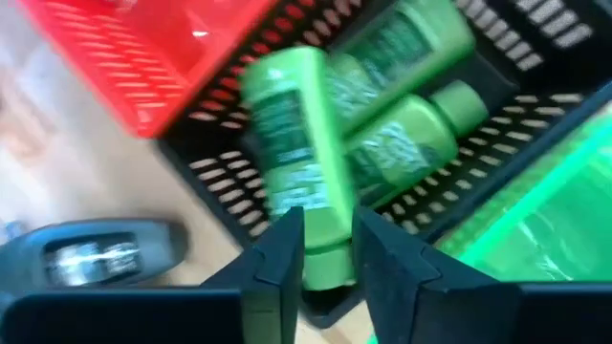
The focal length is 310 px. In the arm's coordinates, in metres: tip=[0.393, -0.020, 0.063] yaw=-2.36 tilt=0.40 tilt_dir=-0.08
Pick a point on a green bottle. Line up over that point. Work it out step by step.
Green bottle: at (291, 143)
Going straight down, the gripper lands at: (339, 216)
Offset right in the picture ≈ -0.018 m
Offset up in the picture ≈ 0.028 m
Picture right, in the arm's axes = (cos(yaw), sin(yaw)) = (cos(-2.36), sin(-2.36)) = (-0.710, -0.704)
Picture up, in the arm's axes = (-sin(yaw), cos(yaw)) = (0.704, -0.710)
Move = offset right × picture right + offset up × picture up = -0.018 × (-0.710, -0.704) + 0.028 × (0.704, -0.710) = (0.032, -0.007) m
Target = tip + move = (0.393, -0.020) + (0.032, -0.007) = (0.425, -0.027) m
Length of the move = √(0.032² + (-0.007)²) = 0.033 m
Lined up before the move (within 0.02 m)? 0.033 ≥ 0.02, so no
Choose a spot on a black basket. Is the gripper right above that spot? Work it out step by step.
Black basket: at (535, 71)
Going straight down, the gripper lands at: (339, 216)
Offset right in the picture ≈ 0.080 m
Offset up in the picture ≈ 0.061 m
Picture right, in the arm's axes = (cos(yaw), sin(yaw)) = (cos(-2.36), sin(-2.36)) = (-0.710, -0.704)
Picture up, in the arm's axes = (-sin(yaw), cos(yaw)) = (0.704, -0.710)
Move = offset right × picture right + offset up × picture up = 0.080 × (-0.710, -0.704) + 0.061 × (0.704, -0.710) = (-0.014, -0.100) m
Target = tip + move = (0.393, -0.020) + (-0.014, -0.100) = (0.379, -0.120) m
Length of the move = √((-0.014)² + (-0.100)²) = 0.101 m
Lined up (within 0.02 m)? 0.101 ≥ 0.02, so no
